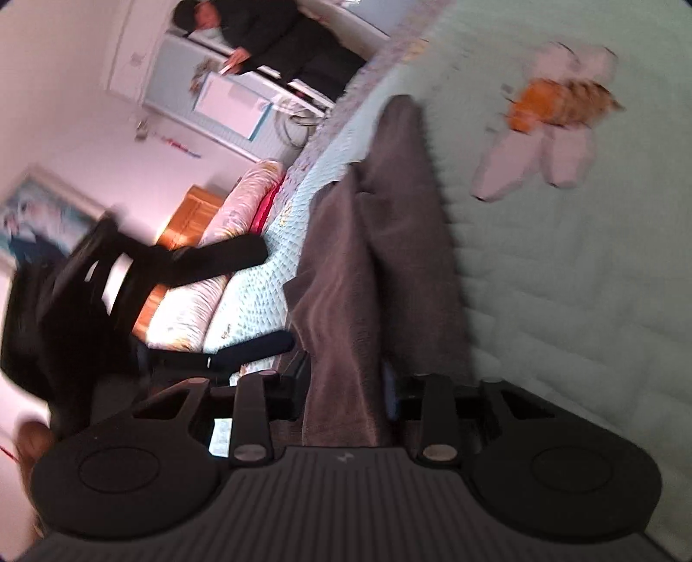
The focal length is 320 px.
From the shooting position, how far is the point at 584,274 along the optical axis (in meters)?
0.095

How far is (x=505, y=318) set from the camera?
0.399ft

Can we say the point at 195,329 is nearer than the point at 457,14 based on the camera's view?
No

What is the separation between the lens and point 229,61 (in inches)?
47.37

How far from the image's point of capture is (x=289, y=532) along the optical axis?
3.8cm

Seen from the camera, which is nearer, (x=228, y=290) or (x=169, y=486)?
(x=169, y=486)

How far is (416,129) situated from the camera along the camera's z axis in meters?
0.282

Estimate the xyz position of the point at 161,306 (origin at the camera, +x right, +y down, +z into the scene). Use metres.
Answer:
(-0.738, 0.092, 1.115)

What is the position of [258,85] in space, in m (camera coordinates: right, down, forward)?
(-0.658, -1.439, 1.973)

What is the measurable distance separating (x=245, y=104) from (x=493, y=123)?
2.440 meters

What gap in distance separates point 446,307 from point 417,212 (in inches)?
3.07

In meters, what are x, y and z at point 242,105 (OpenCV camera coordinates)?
(-0.808, -1.350, 2.096)

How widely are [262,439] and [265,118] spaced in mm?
2566

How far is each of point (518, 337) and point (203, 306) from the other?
1191 mm

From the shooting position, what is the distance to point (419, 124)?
0.299 metres

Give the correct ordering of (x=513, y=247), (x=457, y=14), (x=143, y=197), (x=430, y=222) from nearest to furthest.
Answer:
(x=513, y=247) → (x=430, y=222) → (x=457, y=14) → (x=143, y=197)

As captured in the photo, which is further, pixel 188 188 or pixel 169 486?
pixel 188 188

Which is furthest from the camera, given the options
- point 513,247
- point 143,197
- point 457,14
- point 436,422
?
point 143,197

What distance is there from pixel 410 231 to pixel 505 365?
10.3cm

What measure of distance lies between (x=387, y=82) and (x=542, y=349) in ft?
2.131

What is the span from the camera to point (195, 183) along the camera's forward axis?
81.10 inches

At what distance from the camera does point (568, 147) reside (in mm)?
120

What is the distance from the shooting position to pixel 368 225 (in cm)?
21.6
